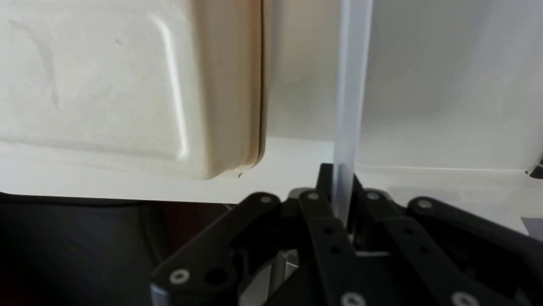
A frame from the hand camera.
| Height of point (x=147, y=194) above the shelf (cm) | 0.0 |
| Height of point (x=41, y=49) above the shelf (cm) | 7.5 |
